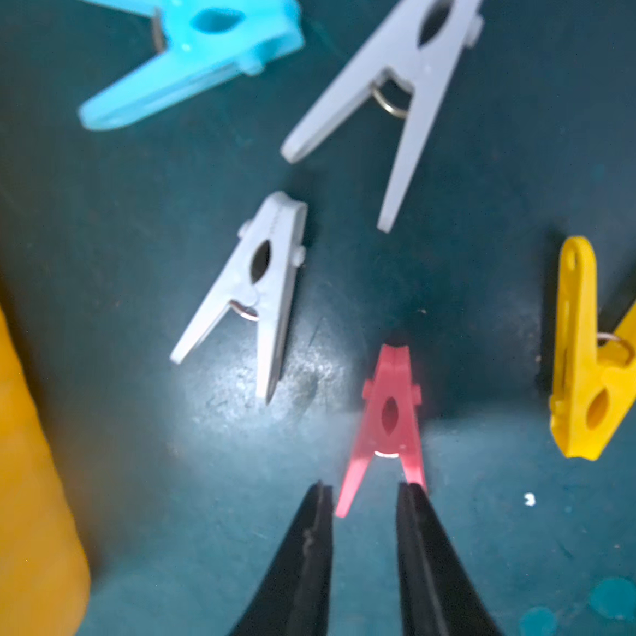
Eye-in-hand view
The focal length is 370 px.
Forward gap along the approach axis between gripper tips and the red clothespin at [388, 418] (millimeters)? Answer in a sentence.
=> Moving straight along its axis, the tool tip reaches the level of the red clothespin at [388, 418] after 23 mm.
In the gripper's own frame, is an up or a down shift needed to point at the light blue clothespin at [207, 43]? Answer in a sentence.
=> In the gripper's frame, the vertical direction toward the light blue clothespin at [207, 43] is up.
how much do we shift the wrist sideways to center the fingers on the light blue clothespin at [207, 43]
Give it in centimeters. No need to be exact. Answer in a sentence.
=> The horizontal offset in the image from the tool tip to the light blue clothespin at [207, 43] is 4 cm left.
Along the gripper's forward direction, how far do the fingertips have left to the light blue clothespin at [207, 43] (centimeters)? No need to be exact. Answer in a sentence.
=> In the pointing direction, the distance still to close between the jaws and the light blue clothespin at [207, 43] is 4 cm.
